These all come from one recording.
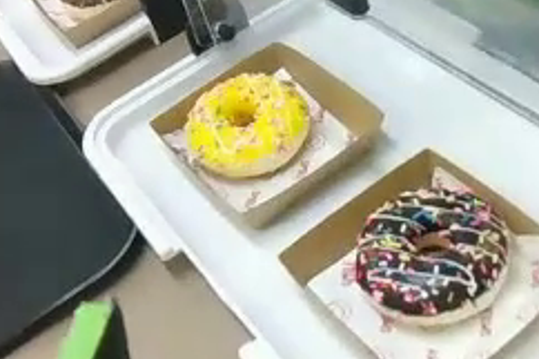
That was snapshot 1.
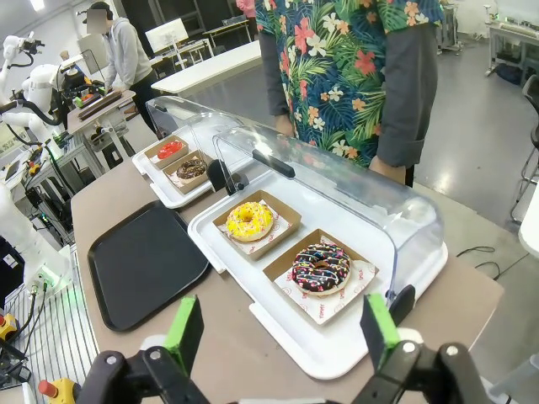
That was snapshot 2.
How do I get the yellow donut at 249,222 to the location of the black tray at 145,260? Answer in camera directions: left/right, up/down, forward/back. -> 24.1 cm to the left, 8.9 cm down, 4.2 cm forward
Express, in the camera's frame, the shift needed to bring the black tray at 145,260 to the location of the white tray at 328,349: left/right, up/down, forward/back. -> 36.5 cm to the right, 8.4 cm down, 24.4 cm back
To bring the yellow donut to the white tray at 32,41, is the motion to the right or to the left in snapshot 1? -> left
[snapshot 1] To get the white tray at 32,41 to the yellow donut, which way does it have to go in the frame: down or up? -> down
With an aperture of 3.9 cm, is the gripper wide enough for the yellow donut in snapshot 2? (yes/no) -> no
